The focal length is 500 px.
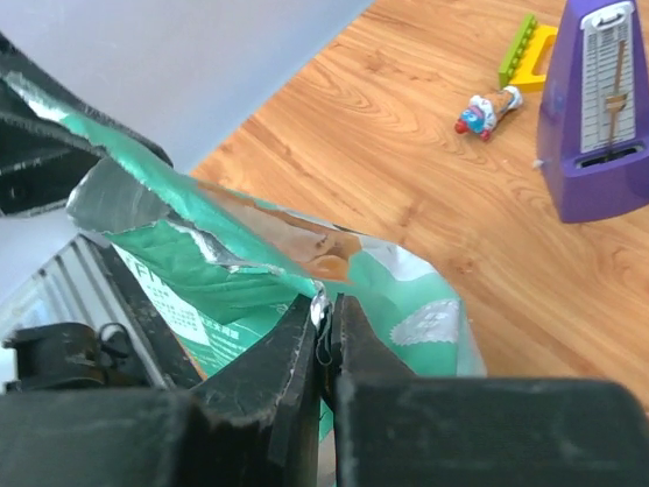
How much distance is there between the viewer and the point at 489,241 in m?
0.49

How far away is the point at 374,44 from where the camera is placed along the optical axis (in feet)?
2.33

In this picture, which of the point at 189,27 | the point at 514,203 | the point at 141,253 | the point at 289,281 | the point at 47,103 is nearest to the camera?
the point at 289,281

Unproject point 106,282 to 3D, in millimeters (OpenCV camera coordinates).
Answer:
(-294, 53, 692)

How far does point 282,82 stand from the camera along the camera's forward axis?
0.82 meters

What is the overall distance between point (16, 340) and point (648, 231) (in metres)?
0.58

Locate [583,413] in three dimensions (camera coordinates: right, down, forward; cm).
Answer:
(1.7, 1.1, 3.2)

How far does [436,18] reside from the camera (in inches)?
26.95

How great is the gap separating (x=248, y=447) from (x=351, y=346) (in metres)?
0.05

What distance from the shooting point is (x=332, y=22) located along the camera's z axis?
0.81 m

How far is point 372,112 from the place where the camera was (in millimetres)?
645

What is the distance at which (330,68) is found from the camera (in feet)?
2.37

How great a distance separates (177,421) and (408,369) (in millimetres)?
57

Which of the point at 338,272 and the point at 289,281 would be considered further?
the point at 338,272

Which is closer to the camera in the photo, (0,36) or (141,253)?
(141,253)

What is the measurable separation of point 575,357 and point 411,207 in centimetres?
22.5

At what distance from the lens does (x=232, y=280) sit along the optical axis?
144 millimetres

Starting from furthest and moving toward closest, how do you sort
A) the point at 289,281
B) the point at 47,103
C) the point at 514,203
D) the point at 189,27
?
1. the point at 189,27
2. the point at 514,203
3. the point at 47,103
4. the point at 289,281

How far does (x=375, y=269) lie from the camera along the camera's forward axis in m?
0.17

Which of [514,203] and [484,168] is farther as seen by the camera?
[484,168]

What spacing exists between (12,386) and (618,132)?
1.801 feet

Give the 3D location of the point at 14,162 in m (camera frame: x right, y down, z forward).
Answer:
(-0.135, -0.036, 0.225)

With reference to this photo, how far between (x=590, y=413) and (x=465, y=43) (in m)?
0.69
